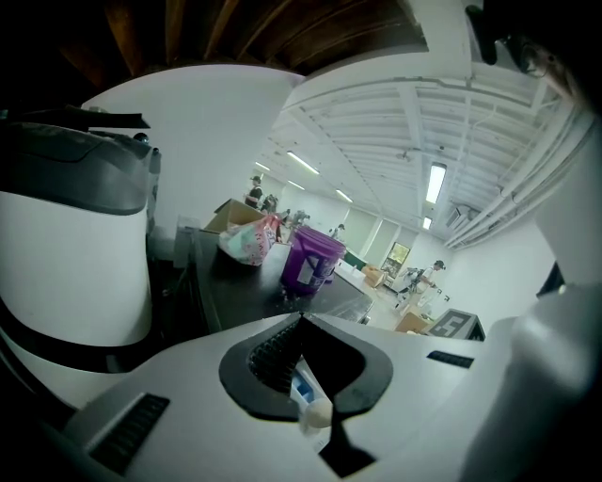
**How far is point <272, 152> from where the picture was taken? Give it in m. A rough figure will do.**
~3.7 m

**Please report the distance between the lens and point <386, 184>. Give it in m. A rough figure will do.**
~3.0 m

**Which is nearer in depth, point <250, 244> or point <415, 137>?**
point <250, 244>

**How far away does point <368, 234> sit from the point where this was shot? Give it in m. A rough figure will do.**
~4.3 m

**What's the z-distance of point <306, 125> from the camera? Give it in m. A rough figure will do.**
~2.0 m

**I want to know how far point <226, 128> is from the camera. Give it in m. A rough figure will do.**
~1.0 m

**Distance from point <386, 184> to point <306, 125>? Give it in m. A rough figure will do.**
~2.3 m

